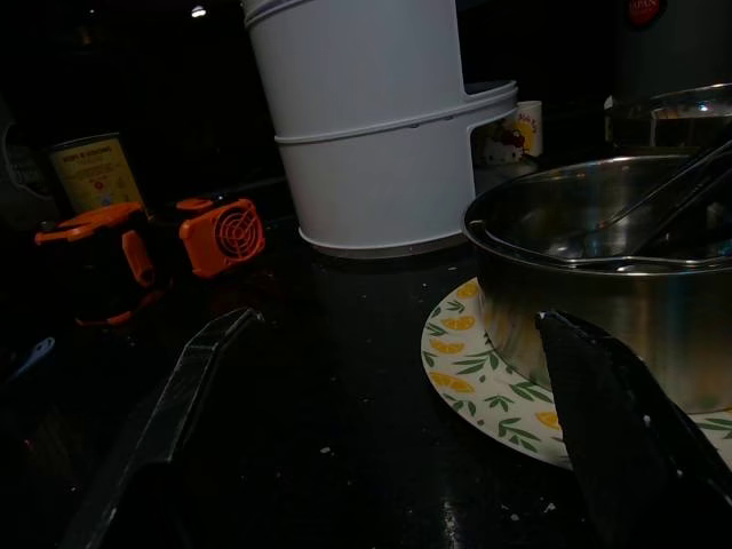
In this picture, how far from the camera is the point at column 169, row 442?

The point at column 169, row 442 sits about 0.064 meters away.

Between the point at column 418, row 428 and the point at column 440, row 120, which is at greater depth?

The point at column 440, row 120 is deeper.

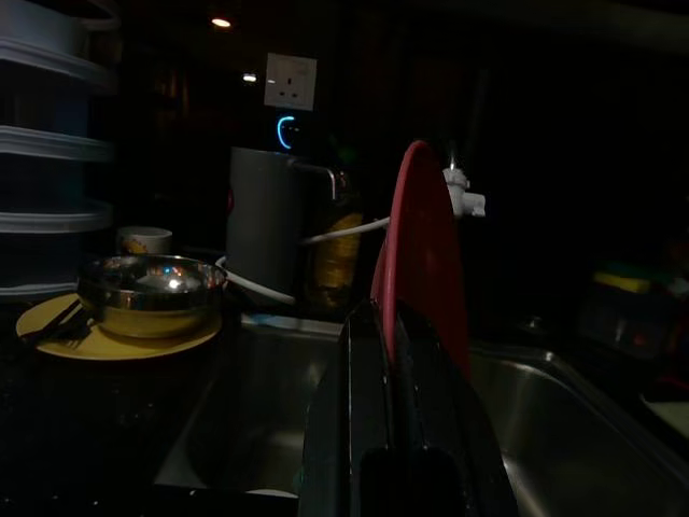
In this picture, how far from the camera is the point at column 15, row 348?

The point at column 15, row 348 sits about 0.439 meters away.

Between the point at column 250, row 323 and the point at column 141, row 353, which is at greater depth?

The point at column 250, row 323 is deeper.

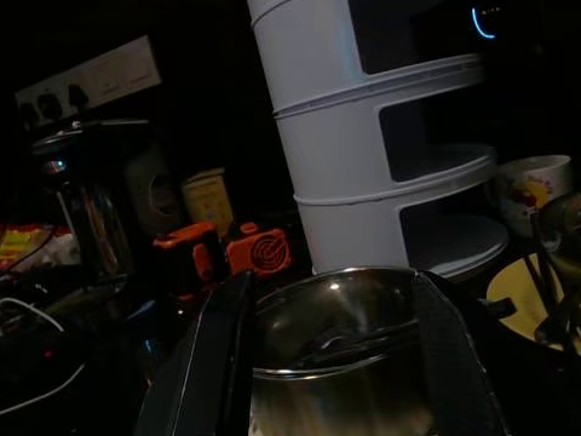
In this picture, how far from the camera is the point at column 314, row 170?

The point at column 314, row 170 sits about 0.510 meters away.

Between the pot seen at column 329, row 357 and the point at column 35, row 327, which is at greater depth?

The point at column 35, row 327 is deeper.

